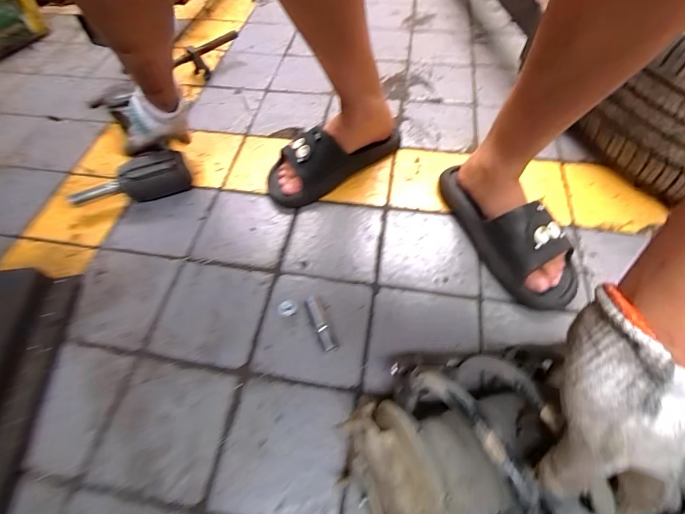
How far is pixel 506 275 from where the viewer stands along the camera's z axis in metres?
0.508

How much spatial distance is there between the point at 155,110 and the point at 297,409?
48.9 cm

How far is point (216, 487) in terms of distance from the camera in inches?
16.12

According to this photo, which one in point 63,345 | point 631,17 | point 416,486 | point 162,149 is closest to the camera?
point 416,486

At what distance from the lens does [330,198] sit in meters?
0.622

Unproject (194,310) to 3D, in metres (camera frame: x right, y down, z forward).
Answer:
(-0.219, 0.079, 0.515)

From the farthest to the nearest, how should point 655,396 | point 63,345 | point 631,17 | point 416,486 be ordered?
1. point 63,345
2. point 631,17
3. point 416,486
4. point 655,396

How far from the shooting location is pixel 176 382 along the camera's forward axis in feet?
1.543

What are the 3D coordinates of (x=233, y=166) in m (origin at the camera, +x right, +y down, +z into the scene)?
(-0.211, -0.176, 0.676)

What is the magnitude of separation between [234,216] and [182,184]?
0.183m

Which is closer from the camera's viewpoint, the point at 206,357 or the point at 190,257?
the point at 206,357

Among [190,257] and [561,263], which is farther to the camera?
[190,257]

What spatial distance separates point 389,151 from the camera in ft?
2.189

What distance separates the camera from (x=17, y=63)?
33.83 inches

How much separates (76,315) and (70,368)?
3.23 inches

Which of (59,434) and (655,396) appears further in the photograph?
(59,434)

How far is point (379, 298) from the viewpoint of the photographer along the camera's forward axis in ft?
1.678

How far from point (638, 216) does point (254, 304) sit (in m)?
0.635

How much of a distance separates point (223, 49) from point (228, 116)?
260 mm

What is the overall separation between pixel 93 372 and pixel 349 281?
1.255 feet

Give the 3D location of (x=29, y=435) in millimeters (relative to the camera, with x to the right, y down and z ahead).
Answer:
(-405, 231, 450)

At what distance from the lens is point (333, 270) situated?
54.3 cm

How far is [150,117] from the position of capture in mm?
563
